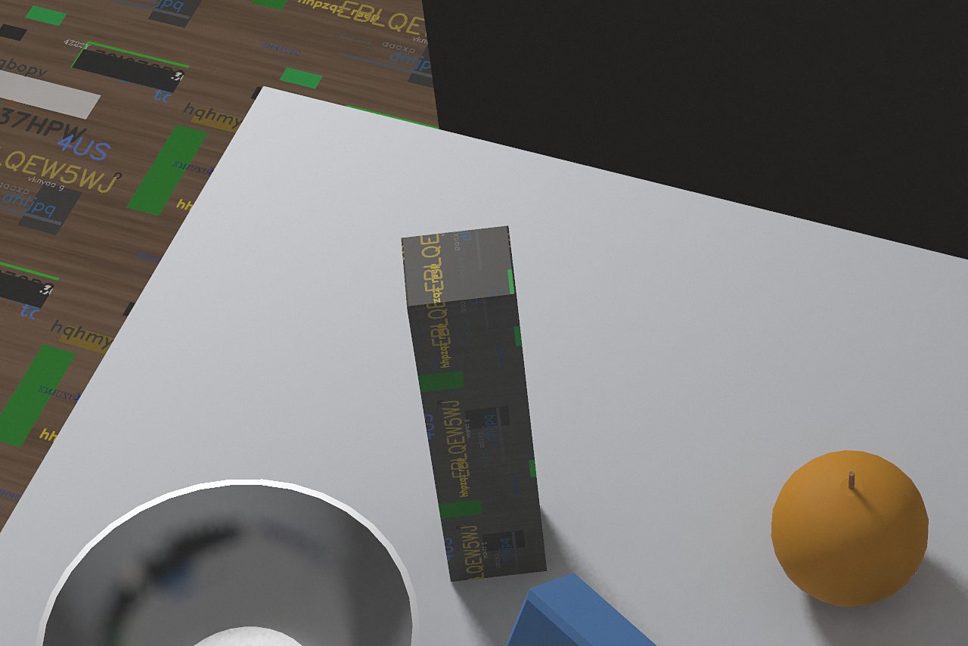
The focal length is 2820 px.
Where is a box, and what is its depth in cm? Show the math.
Position in the image: (475, 400)
Endpoints: (423, 410), (527, 398)
Apparent size = √((527 − 423)² + (410 − 398)²) = 105 px
Real size ≈ 4.3 cm
Depth = focal length × real size ÷ apparent size = 2820 × 4.3 ÷ 105 = 115.5 cm
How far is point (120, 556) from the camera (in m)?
1.245
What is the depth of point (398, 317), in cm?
136.5
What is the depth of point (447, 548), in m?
1.246
